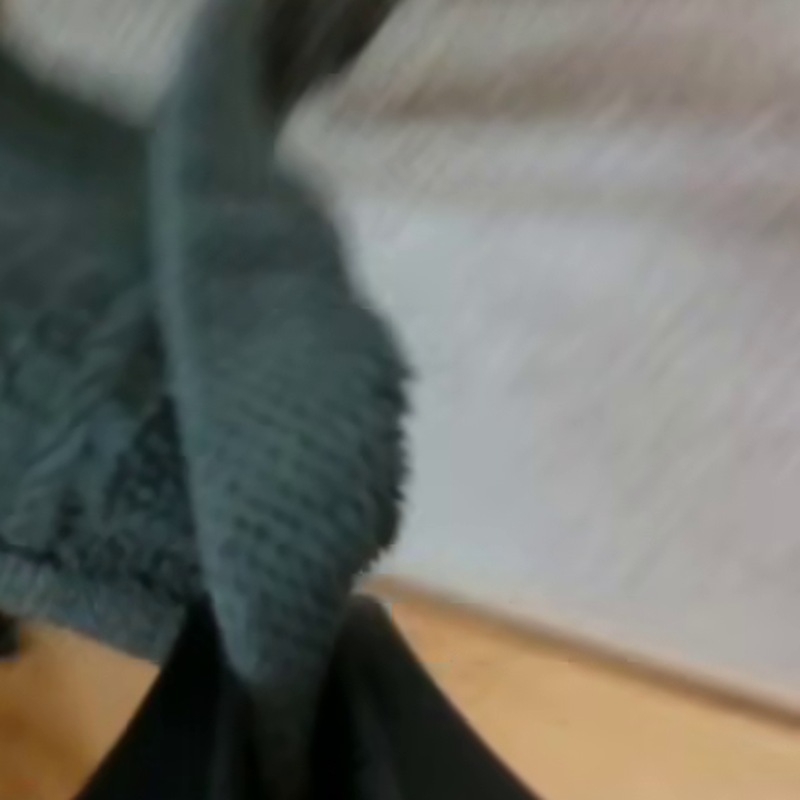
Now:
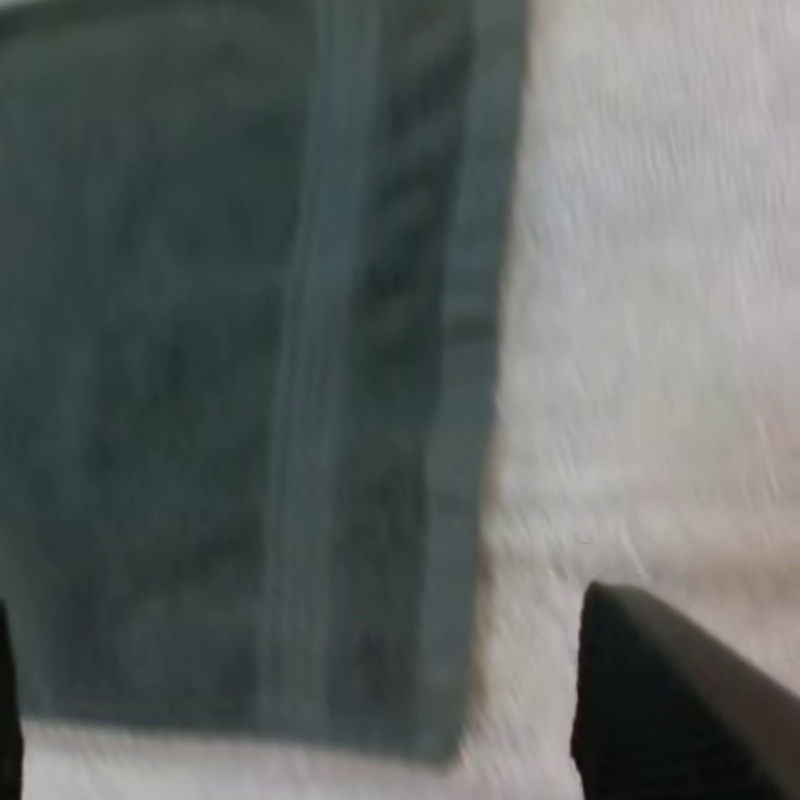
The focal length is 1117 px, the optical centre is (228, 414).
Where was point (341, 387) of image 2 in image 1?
out of view
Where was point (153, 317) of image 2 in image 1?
out of view
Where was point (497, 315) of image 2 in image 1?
out of view
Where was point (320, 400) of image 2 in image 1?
out of view
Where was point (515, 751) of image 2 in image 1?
out of view
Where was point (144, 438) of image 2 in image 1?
out of view
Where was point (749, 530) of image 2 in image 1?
out of view
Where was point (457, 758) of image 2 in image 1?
out of view
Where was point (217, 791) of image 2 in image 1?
[681, 238]
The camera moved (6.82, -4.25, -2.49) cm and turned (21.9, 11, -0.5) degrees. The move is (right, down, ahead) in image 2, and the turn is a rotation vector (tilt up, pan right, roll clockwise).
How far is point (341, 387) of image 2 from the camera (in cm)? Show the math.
Match in image 1: out of view, so can't triangulate
Depth by eye ≈ 36.3 cm
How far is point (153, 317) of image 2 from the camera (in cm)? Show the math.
Match in image 1: out of view, so can't triangulate
Depth by eye ≈ 40.5 cm
